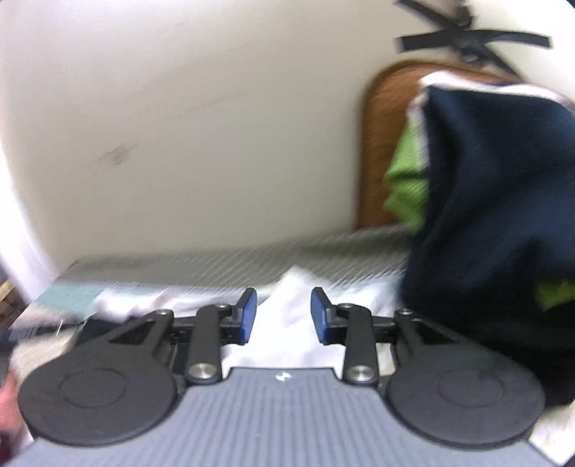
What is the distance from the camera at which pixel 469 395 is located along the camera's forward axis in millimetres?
45

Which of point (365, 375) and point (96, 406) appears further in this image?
point (365, 375)

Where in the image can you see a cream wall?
(216,126)

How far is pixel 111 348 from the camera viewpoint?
2.40 inches

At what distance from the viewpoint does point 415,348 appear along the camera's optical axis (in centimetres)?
6.7

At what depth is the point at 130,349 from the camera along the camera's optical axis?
63 mm

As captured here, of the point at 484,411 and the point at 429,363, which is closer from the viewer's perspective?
the point at 484,411

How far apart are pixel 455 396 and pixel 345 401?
2.8 centimetres

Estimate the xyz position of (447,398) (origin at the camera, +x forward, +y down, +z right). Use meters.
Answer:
(0.046, 0.039, 0.038)

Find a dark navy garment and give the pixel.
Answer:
(496, 216)

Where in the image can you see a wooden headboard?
[381,144]

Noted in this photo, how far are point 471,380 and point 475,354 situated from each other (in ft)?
0.04

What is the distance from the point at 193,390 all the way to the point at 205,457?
2.0cm

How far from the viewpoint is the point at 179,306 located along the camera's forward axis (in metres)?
0.26

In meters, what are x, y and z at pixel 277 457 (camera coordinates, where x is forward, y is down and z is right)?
(0.037, 0.041, -0.002)

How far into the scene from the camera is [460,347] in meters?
0.06

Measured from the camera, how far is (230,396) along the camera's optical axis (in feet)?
0.17

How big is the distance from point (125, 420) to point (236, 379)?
0.03 m

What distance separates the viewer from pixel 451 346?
6.5 cm
